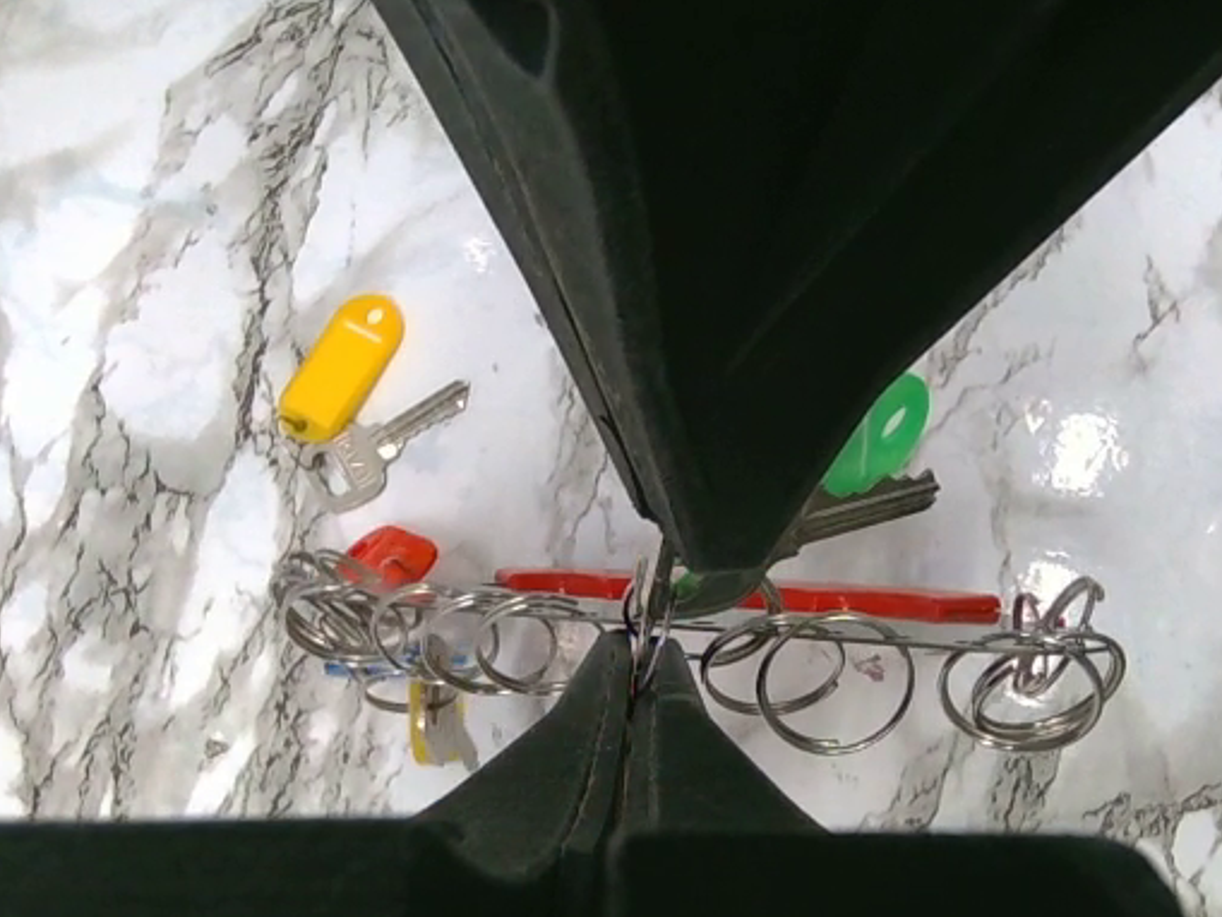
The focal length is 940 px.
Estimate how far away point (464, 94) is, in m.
0.07
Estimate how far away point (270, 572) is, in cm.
26.9
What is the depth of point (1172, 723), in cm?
24.5
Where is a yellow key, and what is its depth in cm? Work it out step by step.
Pixel: (325, 397)
Edge pixels: (298, 437), (387, 297)
Size in pixels = sqrt((387 - 298)^2 + (437 - 297)^2) = 166 px
Actual size: about 4.9 cm
Depth = focal length * actual size / size in pixels = 940 * 4.9 / 166 = 27.7 cm
